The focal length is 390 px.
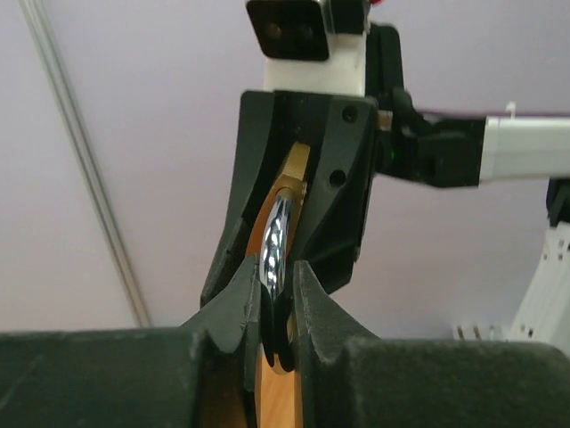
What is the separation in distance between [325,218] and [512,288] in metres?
0.701

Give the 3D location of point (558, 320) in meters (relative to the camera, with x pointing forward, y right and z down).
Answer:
(0.398, 0.285, 0.111)

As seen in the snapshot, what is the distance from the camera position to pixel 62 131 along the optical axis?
0.787 meters

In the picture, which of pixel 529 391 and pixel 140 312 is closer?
pixel 529 391

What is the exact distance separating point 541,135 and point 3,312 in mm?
1069

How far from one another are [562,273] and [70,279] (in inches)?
36.09

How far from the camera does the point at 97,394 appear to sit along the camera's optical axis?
0.102 feet

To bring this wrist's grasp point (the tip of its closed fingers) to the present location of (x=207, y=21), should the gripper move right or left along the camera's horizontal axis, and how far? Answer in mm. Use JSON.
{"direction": "left", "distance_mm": 139}

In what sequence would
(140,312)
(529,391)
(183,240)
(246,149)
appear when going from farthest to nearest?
(140,312) > (183,240) > (246,149) > (529,391)

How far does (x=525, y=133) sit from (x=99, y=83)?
0.772 meters

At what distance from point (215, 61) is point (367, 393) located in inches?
29.75

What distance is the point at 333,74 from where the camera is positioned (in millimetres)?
198

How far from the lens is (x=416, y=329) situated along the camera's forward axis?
2.647ft

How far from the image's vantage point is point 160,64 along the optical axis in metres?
0.739

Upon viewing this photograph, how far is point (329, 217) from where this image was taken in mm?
180

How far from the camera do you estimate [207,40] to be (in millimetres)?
703

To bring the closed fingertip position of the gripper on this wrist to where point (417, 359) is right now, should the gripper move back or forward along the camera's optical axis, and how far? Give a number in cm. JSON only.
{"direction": "back", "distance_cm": 11.6}

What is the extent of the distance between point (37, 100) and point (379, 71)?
749 mm

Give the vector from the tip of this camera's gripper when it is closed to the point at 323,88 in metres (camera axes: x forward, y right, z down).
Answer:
(0.049, 0.022, -0.084)

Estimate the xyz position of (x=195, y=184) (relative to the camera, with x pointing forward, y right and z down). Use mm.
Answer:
(813, -190, -63)

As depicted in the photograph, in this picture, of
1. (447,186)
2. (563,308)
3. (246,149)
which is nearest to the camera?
(246,149)

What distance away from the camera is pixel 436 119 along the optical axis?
280mm

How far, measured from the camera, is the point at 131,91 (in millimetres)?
774

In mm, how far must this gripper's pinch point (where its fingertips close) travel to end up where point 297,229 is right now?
29

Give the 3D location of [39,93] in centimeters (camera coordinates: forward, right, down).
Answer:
(75.3, -48.7, -23.9)

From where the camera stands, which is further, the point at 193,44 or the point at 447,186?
the point at 193,44

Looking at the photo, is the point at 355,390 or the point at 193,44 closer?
the point at 355,390
